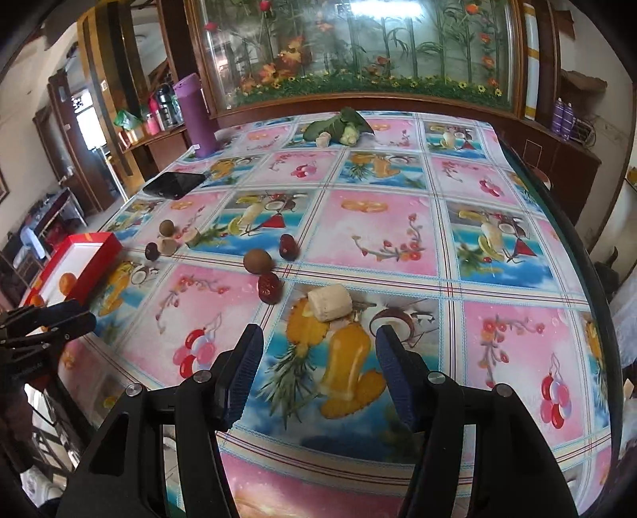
pixel x=385, y=399 distance from viewpoint: 5.3 inches
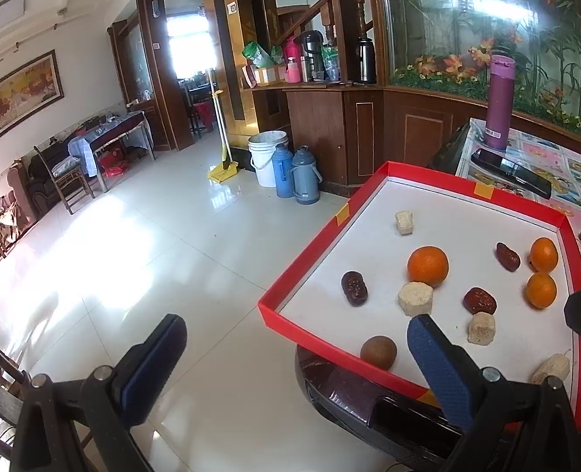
pixel x=477, y=143 distance from viewpoint: 18.0 inches
